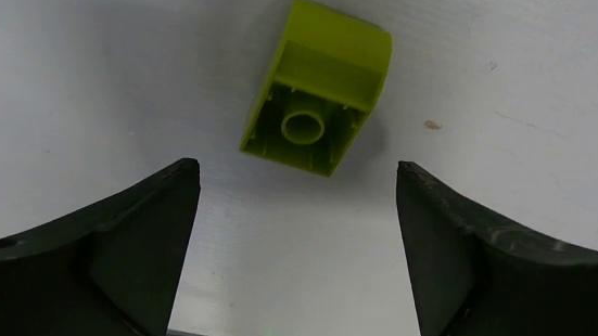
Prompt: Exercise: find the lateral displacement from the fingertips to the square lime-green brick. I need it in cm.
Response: right 0.8 cm

